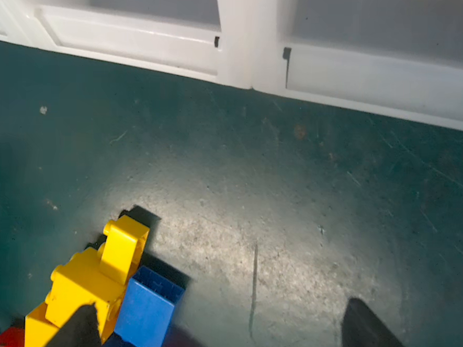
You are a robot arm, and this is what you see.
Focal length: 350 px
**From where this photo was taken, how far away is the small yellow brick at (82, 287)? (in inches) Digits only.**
8.0

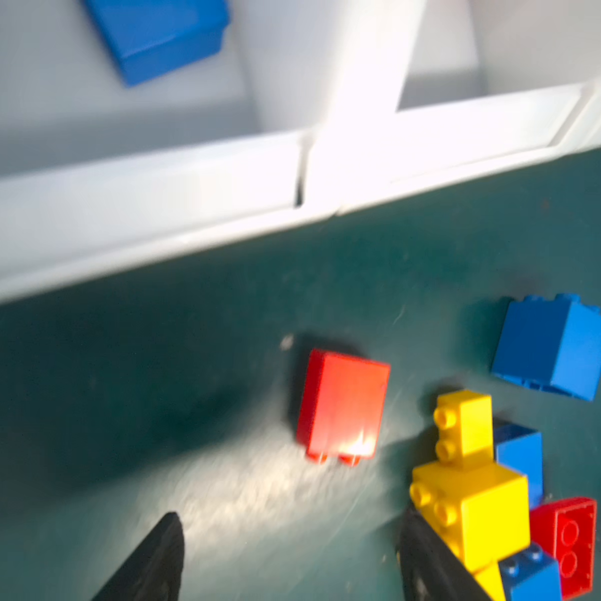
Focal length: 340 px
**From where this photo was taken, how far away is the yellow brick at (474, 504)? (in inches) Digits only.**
5.7

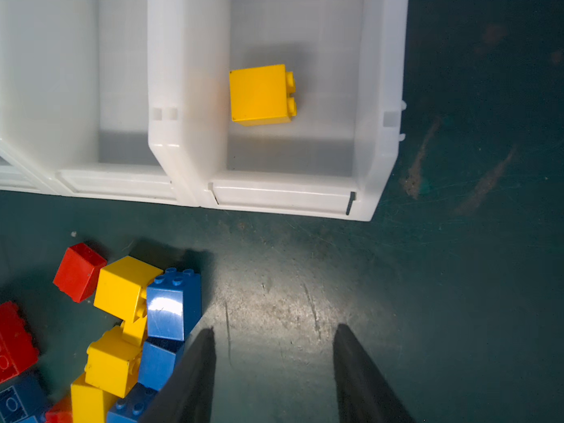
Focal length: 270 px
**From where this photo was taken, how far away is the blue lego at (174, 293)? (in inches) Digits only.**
8.3

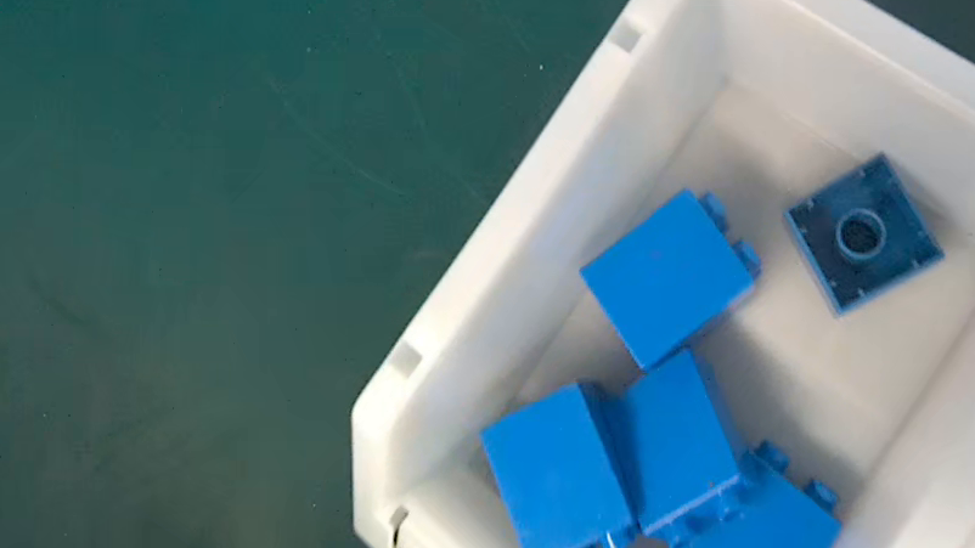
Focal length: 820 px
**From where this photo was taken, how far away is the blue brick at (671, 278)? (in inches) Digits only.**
9.0

